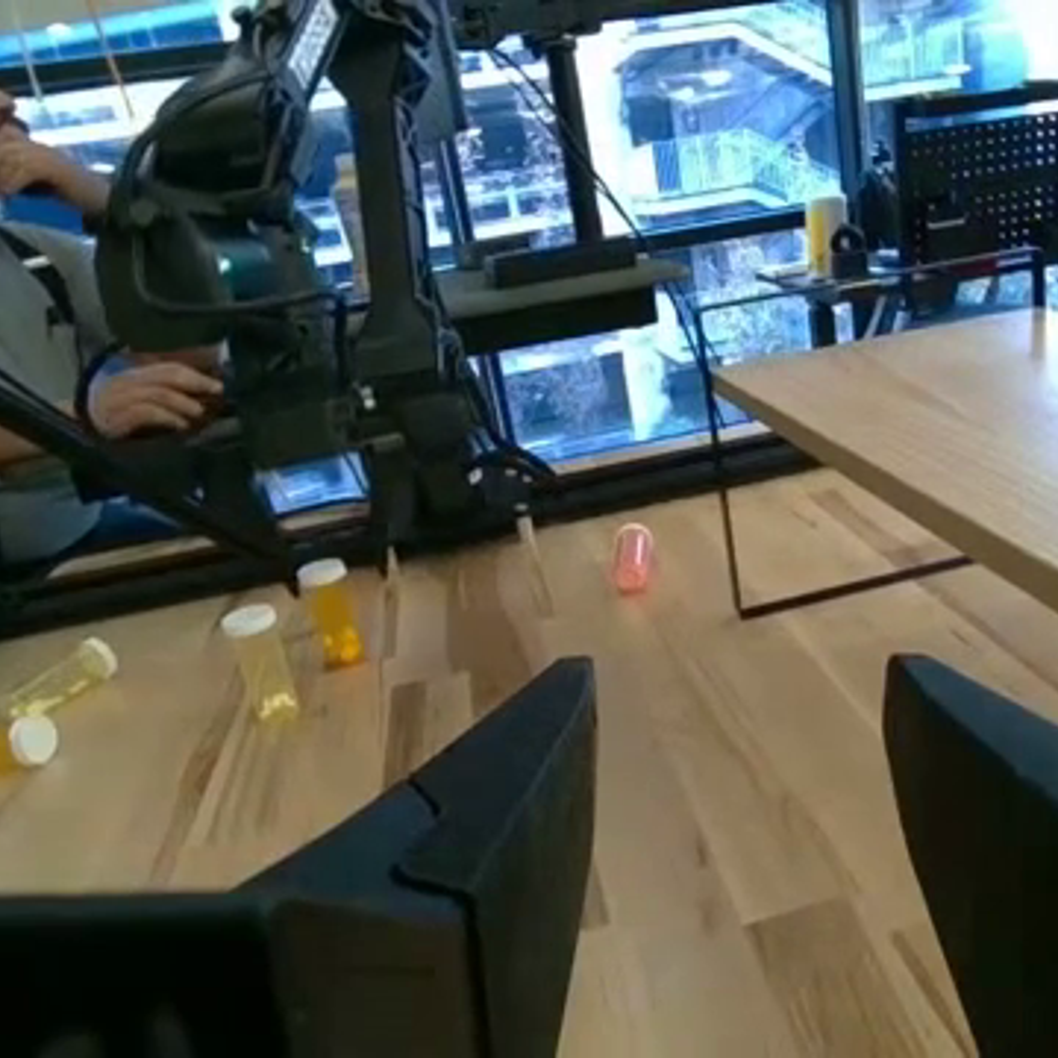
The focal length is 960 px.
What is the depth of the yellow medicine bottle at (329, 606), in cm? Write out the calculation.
True size: about 6.4 cm
Endpoints: (320, 561), (342, 665)
Apparent size = sqrt((342 - 320)^2 + (665 - 561)^2) = 106 px
Distance from the camera = focal length * true size / apparent size = 960 * 6.4 / 106 = 58.0 cm
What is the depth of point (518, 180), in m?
2.875
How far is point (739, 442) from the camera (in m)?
0.853
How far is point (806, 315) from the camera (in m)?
2.811
